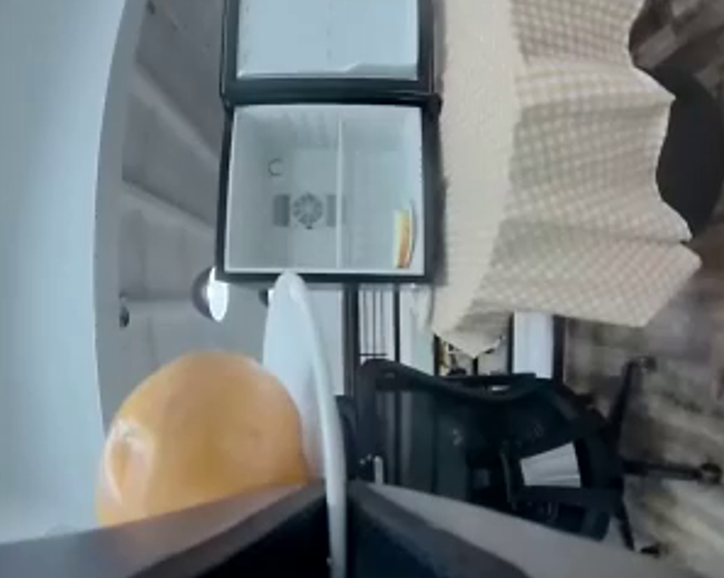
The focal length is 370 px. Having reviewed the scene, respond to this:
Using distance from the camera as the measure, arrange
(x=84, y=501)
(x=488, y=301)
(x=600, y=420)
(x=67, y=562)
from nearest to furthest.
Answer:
(x=67, y=562) < (x=488, y=301) < (x=600, y=420) < (x=84, y=501)

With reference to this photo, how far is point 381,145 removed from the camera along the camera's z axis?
94.8cm

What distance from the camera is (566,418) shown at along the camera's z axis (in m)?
0.867

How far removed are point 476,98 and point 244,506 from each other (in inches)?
25.97

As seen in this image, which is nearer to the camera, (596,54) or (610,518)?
(596,54)

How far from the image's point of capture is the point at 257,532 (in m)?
0.071

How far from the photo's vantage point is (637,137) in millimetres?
454

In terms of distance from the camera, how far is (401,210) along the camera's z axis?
34.18 inches

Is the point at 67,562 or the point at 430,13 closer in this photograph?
the point at 67,562

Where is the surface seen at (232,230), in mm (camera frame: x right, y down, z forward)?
(-273, -125, 747)

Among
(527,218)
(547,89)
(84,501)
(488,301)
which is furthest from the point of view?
(84,501)

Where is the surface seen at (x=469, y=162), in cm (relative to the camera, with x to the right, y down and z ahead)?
(19.5, -22.9, 63.9)

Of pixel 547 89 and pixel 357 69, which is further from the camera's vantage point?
pixel 357 69

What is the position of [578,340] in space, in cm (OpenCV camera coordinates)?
(93.0, 21.5, 145.7)

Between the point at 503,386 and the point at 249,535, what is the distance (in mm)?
979

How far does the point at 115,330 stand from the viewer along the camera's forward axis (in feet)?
5.291

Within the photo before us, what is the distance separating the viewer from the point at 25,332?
4.694ft

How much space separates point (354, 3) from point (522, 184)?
0.559 metres

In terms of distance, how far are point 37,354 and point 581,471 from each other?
7.309 feet

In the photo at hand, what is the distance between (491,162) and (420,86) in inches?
12.88

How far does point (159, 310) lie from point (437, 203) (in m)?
4.035

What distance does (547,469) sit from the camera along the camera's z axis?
0.736m

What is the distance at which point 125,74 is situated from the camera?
162.5 cm
